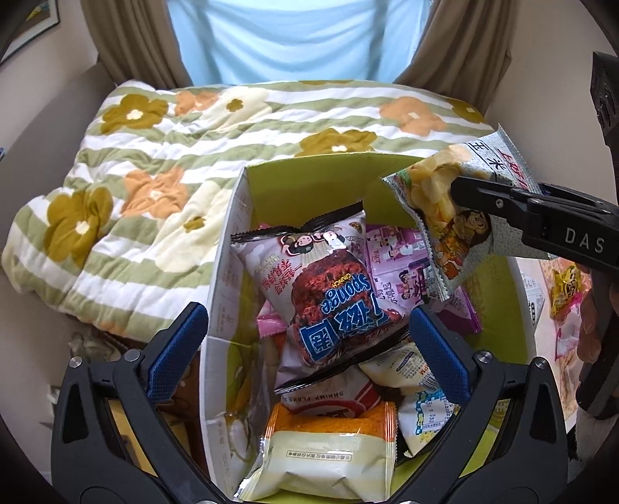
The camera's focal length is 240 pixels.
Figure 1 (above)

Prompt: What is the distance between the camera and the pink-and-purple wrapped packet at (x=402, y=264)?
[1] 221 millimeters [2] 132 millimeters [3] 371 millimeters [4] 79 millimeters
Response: [1] 221 millimeters

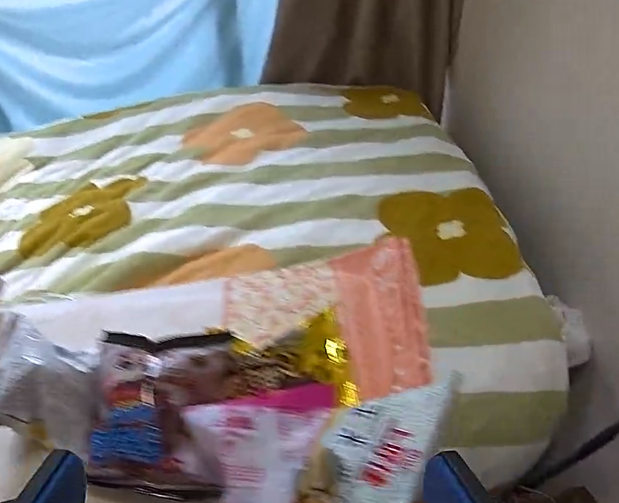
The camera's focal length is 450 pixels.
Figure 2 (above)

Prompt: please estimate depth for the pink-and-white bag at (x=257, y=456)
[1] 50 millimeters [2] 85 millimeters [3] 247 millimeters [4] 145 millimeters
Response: [3] 247 millimeters

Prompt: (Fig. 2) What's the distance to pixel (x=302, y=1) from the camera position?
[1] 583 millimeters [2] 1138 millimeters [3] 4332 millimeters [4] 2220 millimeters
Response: [2] 1138 millimeters

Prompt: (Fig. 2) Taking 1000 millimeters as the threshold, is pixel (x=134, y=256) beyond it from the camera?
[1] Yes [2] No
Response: [2] No

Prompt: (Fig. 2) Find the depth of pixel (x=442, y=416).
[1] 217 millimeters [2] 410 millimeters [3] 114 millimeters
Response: [1] 217 millimeters

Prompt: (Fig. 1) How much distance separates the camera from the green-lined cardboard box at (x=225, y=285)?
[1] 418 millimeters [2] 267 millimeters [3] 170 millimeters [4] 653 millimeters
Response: [3] 170 millimeters

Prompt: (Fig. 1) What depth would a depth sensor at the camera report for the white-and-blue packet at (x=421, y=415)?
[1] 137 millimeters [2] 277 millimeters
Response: [1] 137 millimeters

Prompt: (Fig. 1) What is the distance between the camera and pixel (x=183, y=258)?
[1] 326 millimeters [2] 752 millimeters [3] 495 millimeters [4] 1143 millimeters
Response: [3] 495 millimeters

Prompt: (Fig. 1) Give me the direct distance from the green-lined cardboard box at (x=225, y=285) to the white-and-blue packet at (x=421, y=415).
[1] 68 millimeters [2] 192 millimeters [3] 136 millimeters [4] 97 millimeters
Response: [2] 192 millimeters

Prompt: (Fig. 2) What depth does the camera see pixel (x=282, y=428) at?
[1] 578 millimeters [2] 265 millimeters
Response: [2] 265 millimeters

